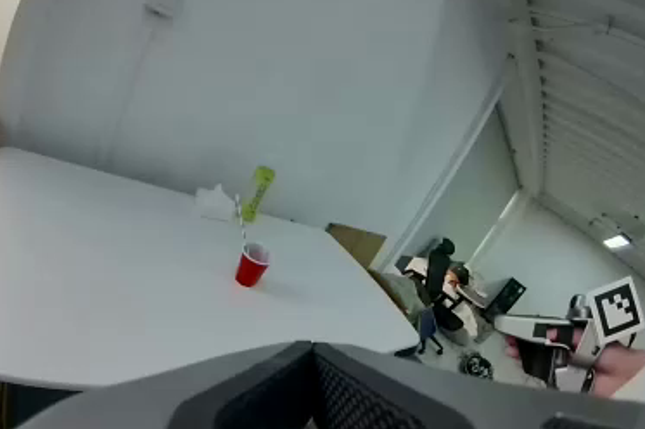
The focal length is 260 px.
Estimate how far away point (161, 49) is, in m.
0.584
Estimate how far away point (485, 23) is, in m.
1.177
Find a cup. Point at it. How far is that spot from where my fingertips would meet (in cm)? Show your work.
Where the fingertips would meet: pixel (329, 342), depth ≈ 11.0 cm
Cup: pixel (255, 256), depth ≈ 55.3 cm
Ahead = object depth − fingertip depth = 55.3 − 11.0 = 44.3 cm
Right of the fingertips ≈ -12.9 cm
Down from the fingertips ≈ 2.0 cm
Total distance = √(ahead² + right² + down²) = √(44.3² + (-12.9)² + 2.0²) = 46.2 cm
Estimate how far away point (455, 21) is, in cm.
106.1
